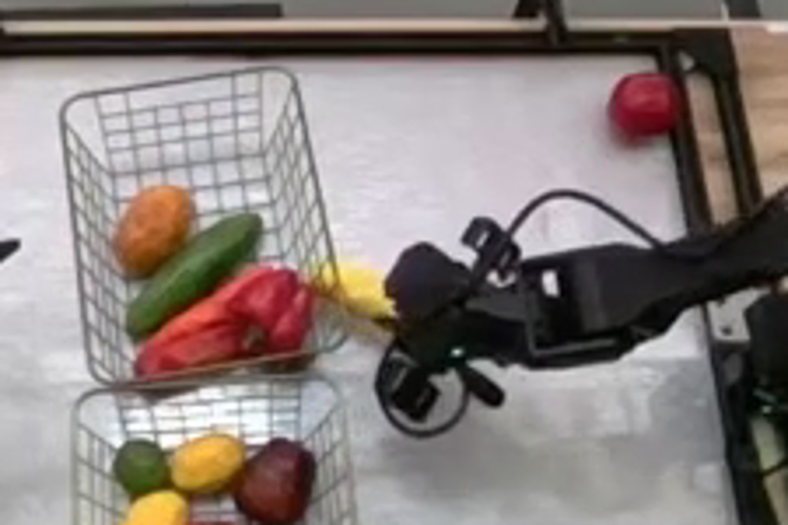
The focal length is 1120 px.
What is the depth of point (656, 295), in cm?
76.2
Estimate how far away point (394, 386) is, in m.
0.903
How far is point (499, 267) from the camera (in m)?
0.957
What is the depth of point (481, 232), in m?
0.951
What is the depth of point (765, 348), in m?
0.910
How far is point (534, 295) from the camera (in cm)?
81.5
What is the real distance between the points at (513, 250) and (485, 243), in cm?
3.3
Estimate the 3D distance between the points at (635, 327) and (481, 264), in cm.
19.7
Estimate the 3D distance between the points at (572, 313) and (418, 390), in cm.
16.6
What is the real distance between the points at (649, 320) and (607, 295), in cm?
3.2
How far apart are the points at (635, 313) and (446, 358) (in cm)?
21.2
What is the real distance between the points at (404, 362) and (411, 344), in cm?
3.4
